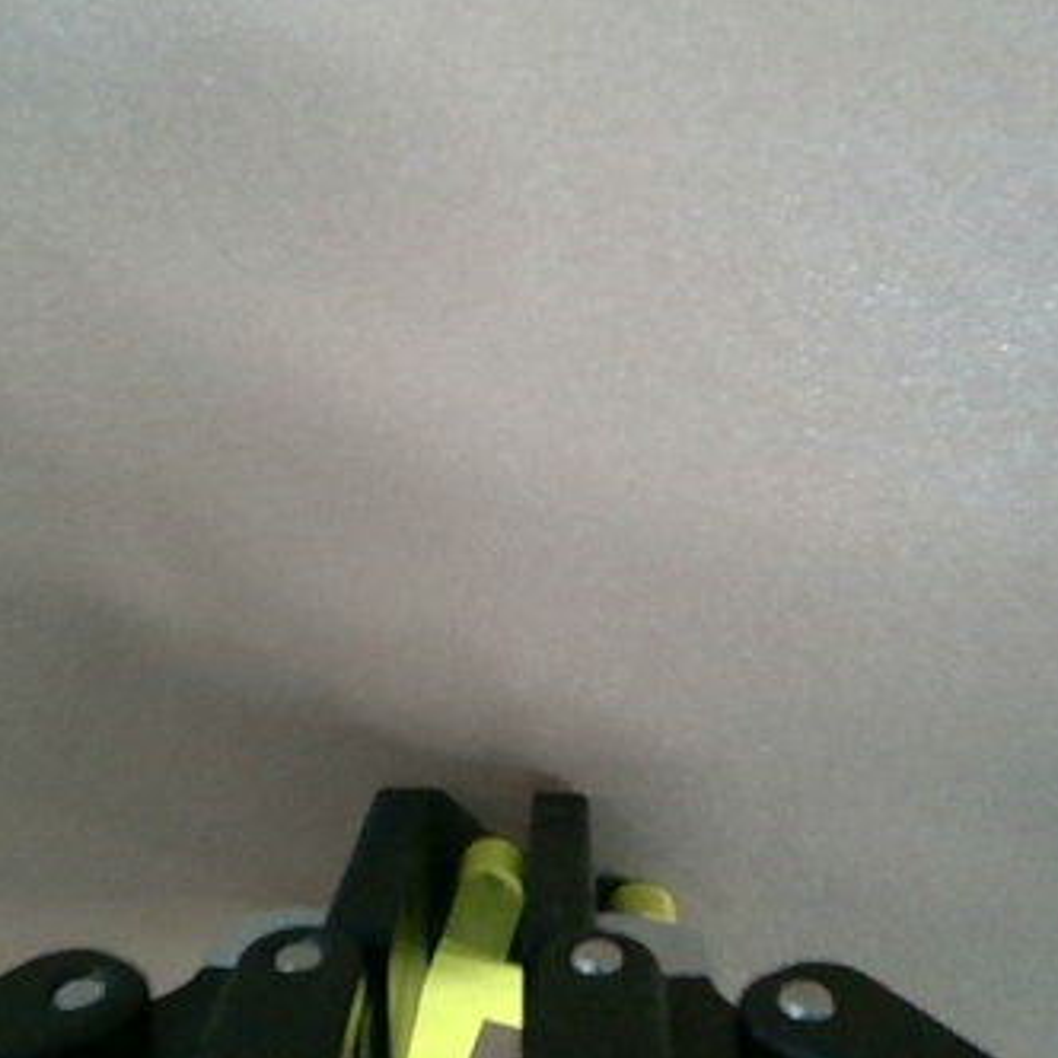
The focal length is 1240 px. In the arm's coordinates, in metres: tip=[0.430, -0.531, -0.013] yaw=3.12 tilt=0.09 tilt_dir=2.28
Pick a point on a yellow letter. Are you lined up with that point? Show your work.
Yellow letter: at (473, 973)
Spot straight below the gripper: (480, 904)
Offset right in the picture ≈ -0.001 m
Offset up in the picture ≈ 0.001 m
Picture right, in the arm's axes = (cos(yaw), sin(yaw)) = (cos(3.12), sin(3.12)) = (-1.000, 0.022)
Picture up, in the arm's axes = (-sin(yaw), cos(yaw)) = (-0.022, -1.000)
Move = offset right * picture right + offset up * picture up = -0.001 * (-1.000, 0.022) + 0.001 * (-0.022, -1.000) = (0.001, -0.001) m
Goal = tip + move = (0.430, -0.531) + (0.001, -0.001) = (0.431, -0.532) m
Distance to move = sqrt(0.001^2 + (-0.001)^2) = 0.001 m
Lined up (within 0.02 m)? 0.001 < 0.02, so yes
